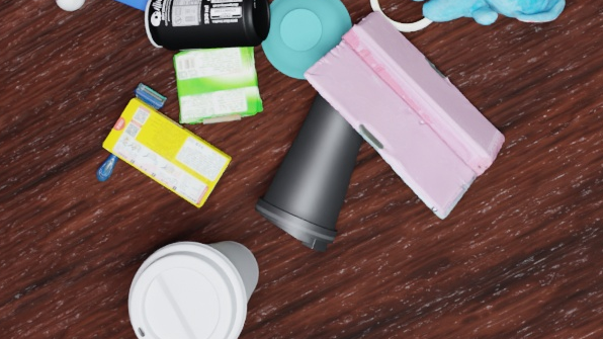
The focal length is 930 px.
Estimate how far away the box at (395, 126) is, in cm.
110.4
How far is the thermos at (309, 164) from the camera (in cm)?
115.4
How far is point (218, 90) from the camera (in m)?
1.195
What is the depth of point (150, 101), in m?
1.223
